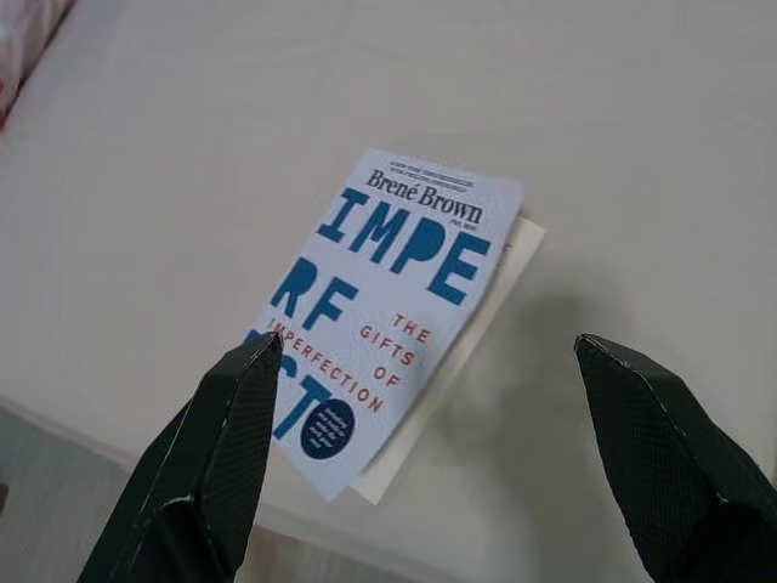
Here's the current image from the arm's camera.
Compute the depth of the book in camera coordinates. Answer in inches. Round it.
Around 11 inches

Need the book's length. Answer in inches. Round it.
Around 8 inches

